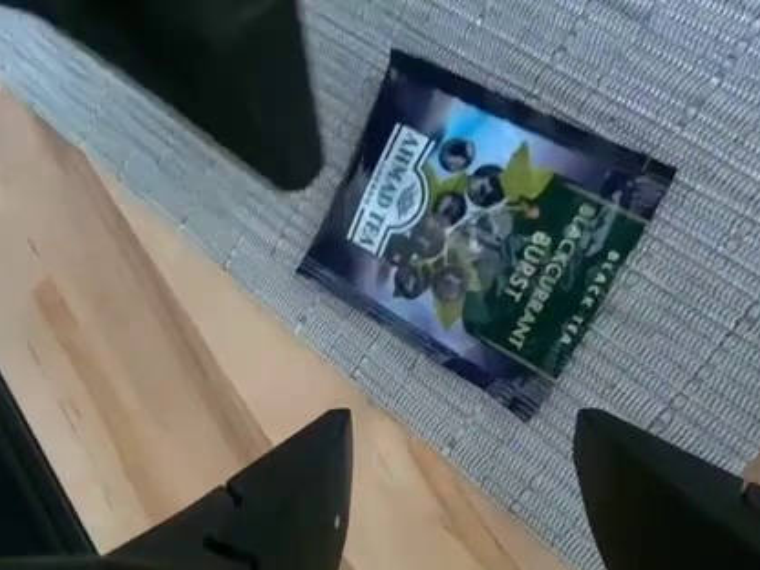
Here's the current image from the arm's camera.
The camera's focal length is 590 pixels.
> How far off is the black tea sachet seen at (488, 236) from the hand's fingertips?
(A) 5 centimetres (B) 3 centimetres
A
